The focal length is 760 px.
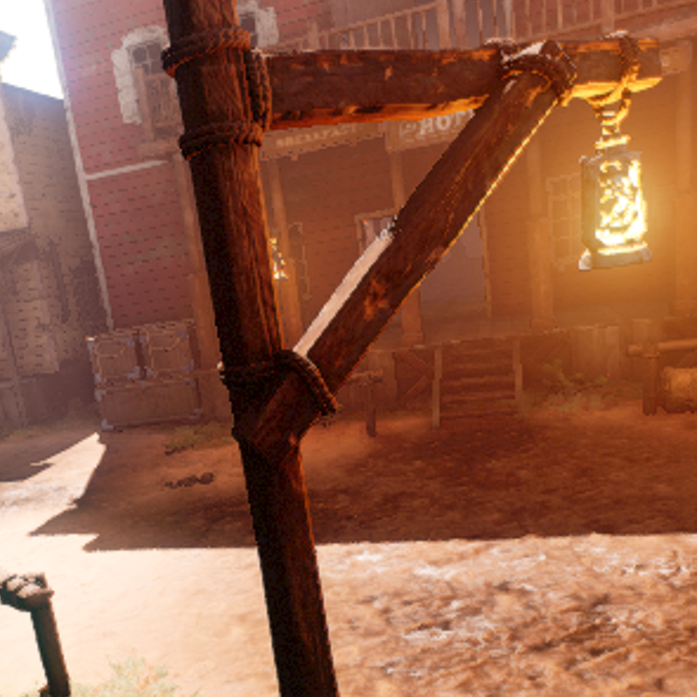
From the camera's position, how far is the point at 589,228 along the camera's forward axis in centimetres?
280

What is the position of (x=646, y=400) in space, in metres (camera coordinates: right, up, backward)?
(3.75, -0.77, -10.30)

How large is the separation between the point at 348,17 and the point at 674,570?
451 inches

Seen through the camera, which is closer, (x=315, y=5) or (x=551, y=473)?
(x=551, y=473)

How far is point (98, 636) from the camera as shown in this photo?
17.7ft

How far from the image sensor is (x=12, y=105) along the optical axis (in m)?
16.9

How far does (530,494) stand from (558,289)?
8.05 metres

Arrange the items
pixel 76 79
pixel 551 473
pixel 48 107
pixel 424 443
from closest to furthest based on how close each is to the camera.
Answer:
pixel 551 473 < pixel 424 443 < pixel 76 79 < pixel 48 107

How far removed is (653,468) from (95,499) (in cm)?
657

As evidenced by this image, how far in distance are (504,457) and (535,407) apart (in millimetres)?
2324

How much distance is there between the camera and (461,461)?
9.19 meters

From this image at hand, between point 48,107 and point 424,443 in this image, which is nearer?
point 424,443

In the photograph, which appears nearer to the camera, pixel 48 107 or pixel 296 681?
pixel 296 681

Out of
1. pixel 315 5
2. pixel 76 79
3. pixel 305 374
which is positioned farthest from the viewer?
pixel 76 79

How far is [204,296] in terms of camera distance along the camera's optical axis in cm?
1341

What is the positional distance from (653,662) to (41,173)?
1691cm

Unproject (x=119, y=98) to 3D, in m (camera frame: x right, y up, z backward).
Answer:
(-4.81, 5.01, -16.06)

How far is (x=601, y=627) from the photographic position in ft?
16.1

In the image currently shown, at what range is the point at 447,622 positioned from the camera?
5169mm

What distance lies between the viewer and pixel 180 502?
884 centimetres

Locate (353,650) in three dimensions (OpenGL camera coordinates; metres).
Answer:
(0.02, -2.04, -4.86)

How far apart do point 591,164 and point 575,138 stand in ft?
41.5

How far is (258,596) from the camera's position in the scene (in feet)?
19.3
